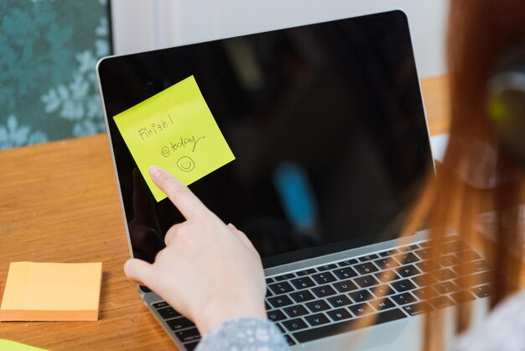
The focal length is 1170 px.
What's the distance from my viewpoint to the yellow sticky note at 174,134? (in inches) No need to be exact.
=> 38in
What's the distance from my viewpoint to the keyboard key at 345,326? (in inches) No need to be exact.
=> 36in
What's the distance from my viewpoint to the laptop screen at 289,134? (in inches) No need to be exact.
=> 40in
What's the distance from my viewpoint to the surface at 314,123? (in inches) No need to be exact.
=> 40in
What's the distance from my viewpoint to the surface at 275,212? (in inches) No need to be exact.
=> 40in
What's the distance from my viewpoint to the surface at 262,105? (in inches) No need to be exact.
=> 40in
